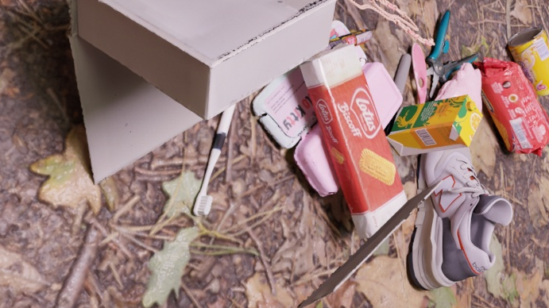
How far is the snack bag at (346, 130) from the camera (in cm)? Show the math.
Edge pixels: (319, 53), (385, 223)
Physical size across the view ≈ 21.7 cm
Apparent size = √((385 - 319)² + (223 - 53)²) = 182 px
Focal length ≈ 730 px
Distance from the camera = focal length · physical size / apparent size = 730 · 21.7 / 182 = 87.0 cm
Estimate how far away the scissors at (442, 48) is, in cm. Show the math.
Edge pixels: (448, 10), (427, 100)
Physical size across the view ≈ 14.1 cm
Apparent size = √((448 - 427)² + (100 - 10)²) = 92 px
Distance from the camera = focal length · physical size / apparent size = 730 · 14.1 / 92 = 111.9 cm
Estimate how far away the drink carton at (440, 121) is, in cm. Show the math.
Edge pixels: (387, 136), (481, 118)
Physical size across the view ≈ 12.8 cm
Apparent size = √((481 - 387)² + (136 - 118)²) = 96 px
Distance from the camera = focal length · physical size / apparent size = 730 · 12.8 / 96 = 97.3 cm
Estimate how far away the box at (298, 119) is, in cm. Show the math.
Edge pixels: (288, 149), (380, 62)
Physical size across the view ≈ 15.8 cm
Apparent size = √((380 - 288)² + (149 - 62)²) = 127 px
Distance from the camera = focal length · physical size / apparent size = 730 · 15.8 / 127 = 90.8 cm
